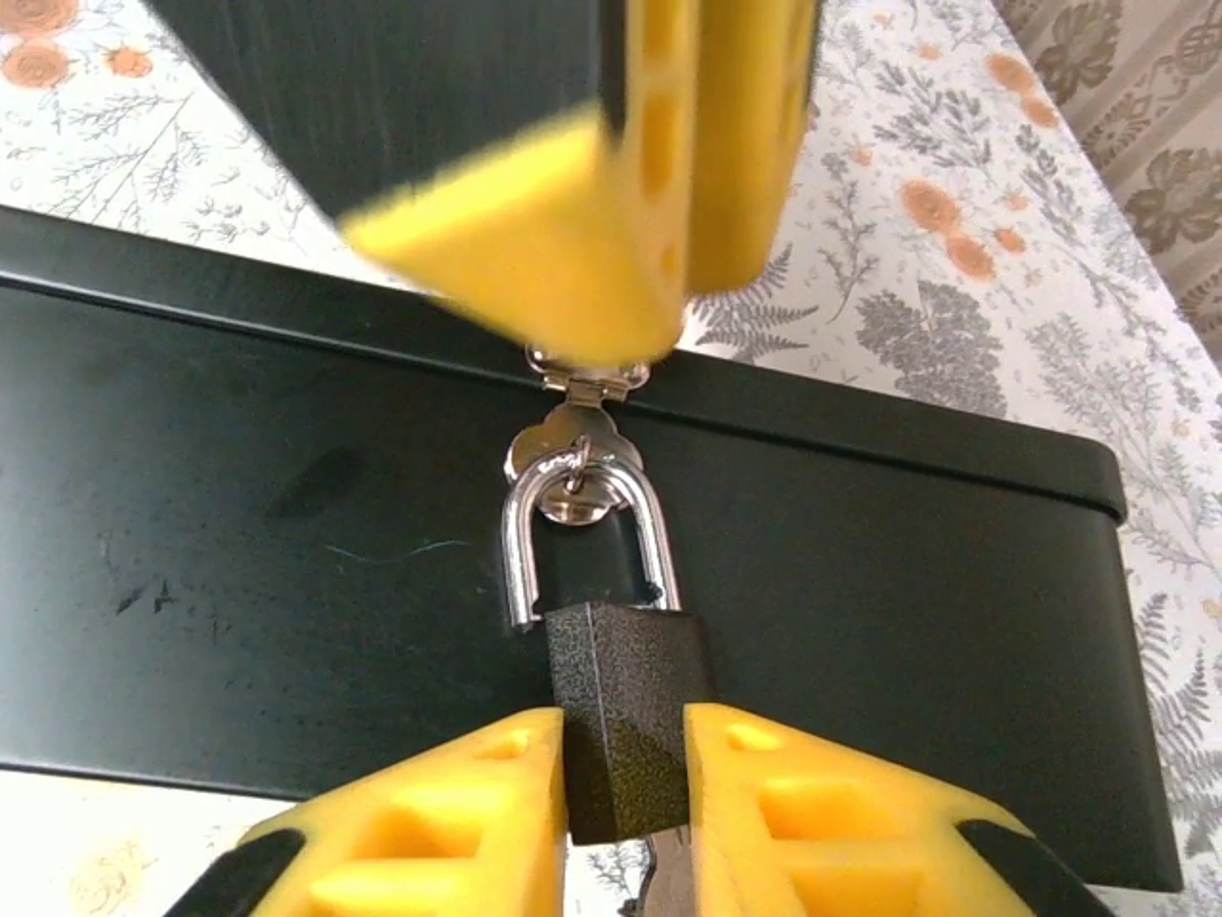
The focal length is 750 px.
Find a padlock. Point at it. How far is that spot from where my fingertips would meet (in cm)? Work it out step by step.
Where the fingertips would meet: pixel (626, 742), depth ~ 9.3 cm
Padlock: pixel (631, 663), depth ~ 9.3 cm
Ahead = object depth - fingertip depth = 9.3 - 9.3 = 0.0 cm
Right of the fingertips ~ 0.1 cm
Down from the fingertips ~ -1.0 cm
Total distance = sqrt(ahead**2 + right**2 + down**2) = sqrt(0.0**2 + 0.1**2 + (-1.0)**2) = 1.0 cm
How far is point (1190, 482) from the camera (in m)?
0.41
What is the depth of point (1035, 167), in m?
0.50
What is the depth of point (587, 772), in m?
0.09
